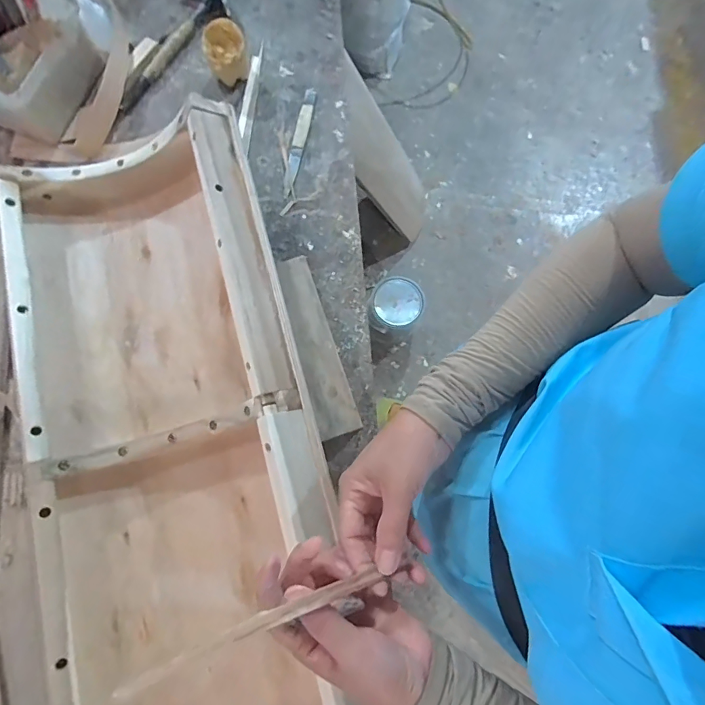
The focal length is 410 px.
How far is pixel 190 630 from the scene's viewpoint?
43.3 cm

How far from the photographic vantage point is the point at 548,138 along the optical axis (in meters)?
1.566

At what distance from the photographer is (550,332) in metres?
0.314

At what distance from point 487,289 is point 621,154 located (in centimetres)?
77.6

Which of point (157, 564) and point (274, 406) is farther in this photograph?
point (157, 564)

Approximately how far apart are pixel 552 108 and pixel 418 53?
0.565 metres

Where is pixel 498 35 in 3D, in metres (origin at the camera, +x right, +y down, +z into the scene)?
(0.585, -1.269, 1.656)

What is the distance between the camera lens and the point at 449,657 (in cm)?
28.2

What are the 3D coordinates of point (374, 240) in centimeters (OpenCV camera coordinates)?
(7.9, -40.5, 149.2)

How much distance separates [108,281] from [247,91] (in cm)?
33.6

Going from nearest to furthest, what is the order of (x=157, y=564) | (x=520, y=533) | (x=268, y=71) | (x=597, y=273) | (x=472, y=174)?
1. (x=520, y=533)
2. (x=597, y=273)
3. (x=157, y=564)
4. (x=268, y=71)
5. (x=472, y=174)

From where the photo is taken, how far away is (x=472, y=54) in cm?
161.1

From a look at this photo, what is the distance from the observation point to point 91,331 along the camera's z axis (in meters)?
0.496

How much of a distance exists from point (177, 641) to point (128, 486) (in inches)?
6.64

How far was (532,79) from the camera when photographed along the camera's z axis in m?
1.635

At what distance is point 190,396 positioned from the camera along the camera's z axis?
48.4 centimetres

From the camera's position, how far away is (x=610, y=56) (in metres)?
1.679

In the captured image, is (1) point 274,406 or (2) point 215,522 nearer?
(1) point 274,406

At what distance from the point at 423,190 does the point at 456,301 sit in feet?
1.379

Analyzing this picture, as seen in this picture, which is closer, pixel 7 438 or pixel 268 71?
pixel 7 438

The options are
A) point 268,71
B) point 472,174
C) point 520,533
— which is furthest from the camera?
point 472,174

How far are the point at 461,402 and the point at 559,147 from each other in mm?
1638

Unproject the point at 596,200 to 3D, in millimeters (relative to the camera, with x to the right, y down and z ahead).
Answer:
(891, -554, 1512)
